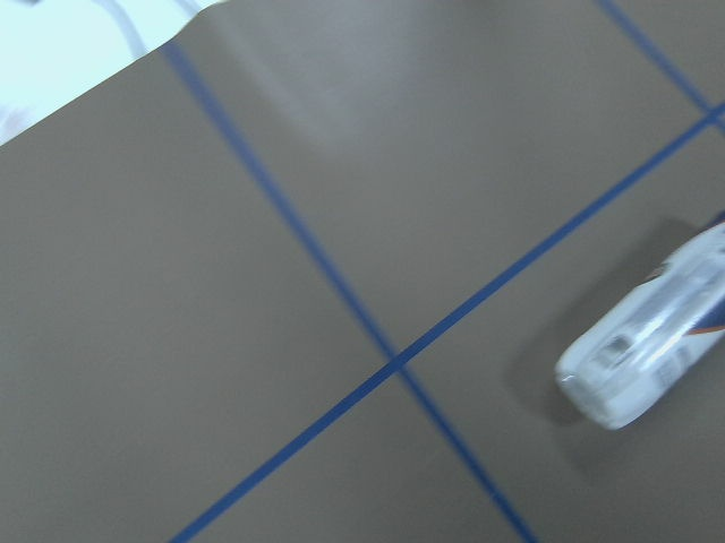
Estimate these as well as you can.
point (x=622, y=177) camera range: 51.7 centimetres.
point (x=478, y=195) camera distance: 51.1 centimetres.
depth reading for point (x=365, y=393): 47.1 centimetres.
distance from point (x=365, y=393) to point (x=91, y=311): 26.2 centimetres.
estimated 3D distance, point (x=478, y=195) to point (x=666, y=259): 18.8 centimetres.
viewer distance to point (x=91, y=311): 48.2 centimetres.
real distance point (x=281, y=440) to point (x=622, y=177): 41.0 centimetres.
